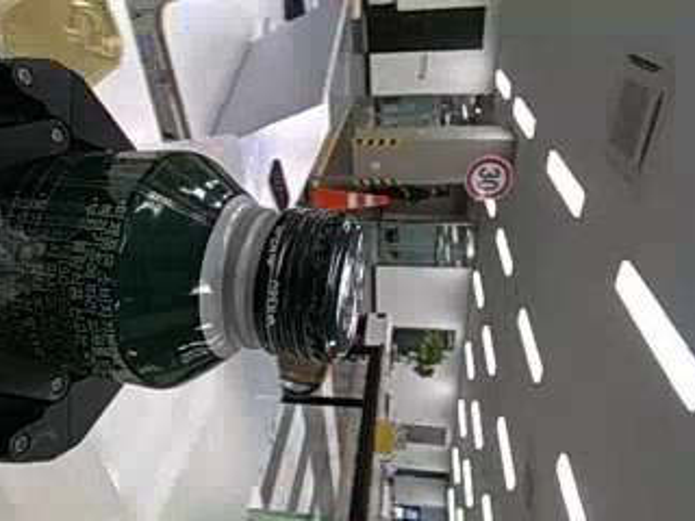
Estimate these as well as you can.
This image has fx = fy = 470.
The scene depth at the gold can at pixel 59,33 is 25 cm.
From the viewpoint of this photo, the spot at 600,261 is 431 cm away.
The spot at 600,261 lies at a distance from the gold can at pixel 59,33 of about 474 cm.
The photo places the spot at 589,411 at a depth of 449 cm.
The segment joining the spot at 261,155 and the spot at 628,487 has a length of 409 cm.
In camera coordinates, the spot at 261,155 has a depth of 112 cm.
